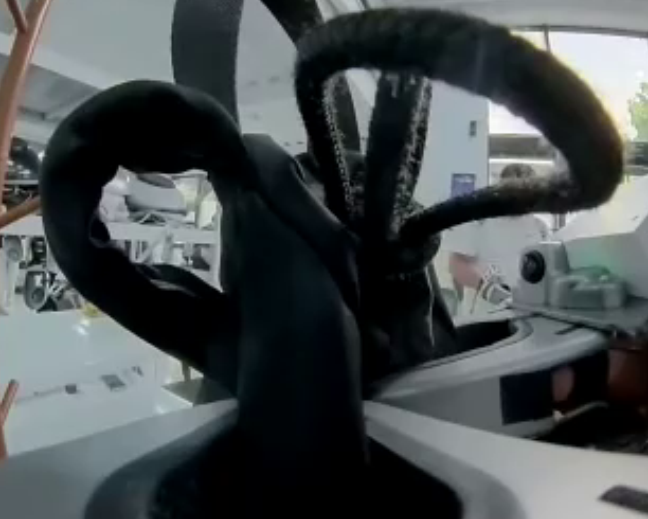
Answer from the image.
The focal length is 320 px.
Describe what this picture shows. A close view of thick, dark loops and straps rising above pale grey curved surfaces, with a bright room, cluttered shelves and a window behind them.
Estimate how far from the lens the black strap seen at <276, 342> is. No need to be exact. Tell me briefly. It's about 8 centimeters away.
Can you estimate how far the spot at <28, 49> is from the black strap seen at <276, 342>? No need to be exact. Tell me briefly. approx 61 centimeters
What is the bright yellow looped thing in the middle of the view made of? The looped thing in the middle is black rather than yellow, and it looks like soft fabric or padded material.
